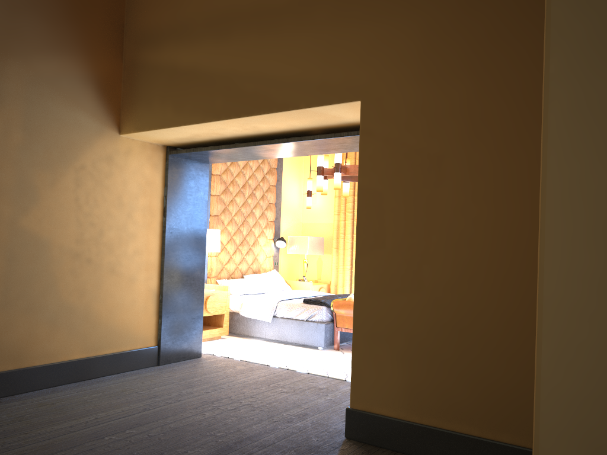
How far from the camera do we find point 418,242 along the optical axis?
3.19 meters

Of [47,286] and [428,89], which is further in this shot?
[47,286]

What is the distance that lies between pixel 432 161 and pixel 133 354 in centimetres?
339

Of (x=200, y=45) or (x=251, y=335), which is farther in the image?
(x=251, y=335)

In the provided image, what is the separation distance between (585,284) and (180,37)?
445cm

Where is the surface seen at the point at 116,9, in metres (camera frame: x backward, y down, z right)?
(-4.77, -2.08, -1.70)

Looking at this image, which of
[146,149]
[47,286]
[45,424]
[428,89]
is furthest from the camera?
[146,149]

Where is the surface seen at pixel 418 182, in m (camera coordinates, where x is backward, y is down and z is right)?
(-3.21, -0.34, 0.70)

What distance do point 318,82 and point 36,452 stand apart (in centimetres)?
289

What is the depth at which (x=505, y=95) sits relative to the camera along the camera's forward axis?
2938 mm

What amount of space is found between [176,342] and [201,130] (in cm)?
222

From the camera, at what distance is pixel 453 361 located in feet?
9.98

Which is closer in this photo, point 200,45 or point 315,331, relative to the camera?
point 200,45

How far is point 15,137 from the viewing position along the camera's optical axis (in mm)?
4051

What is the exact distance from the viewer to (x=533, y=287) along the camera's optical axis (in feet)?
9.25

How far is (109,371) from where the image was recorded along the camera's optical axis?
15.6ft

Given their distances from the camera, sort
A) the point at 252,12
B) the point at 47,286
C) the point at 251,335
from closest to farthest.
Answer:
the point at 252,12
the point at 47,286
the point at 251,335

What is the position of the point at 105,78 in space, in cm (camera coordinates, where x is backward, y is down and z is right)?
(-470, -143, -177)

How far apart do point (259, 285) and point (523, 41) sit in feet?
17.8

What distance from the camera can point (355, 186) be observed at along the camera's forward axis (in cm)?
874

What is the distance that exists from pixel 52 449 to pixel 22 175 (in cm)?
215

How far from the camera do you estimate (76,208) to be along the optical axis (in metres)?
4.48

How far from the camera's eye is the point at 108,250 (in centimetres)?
475
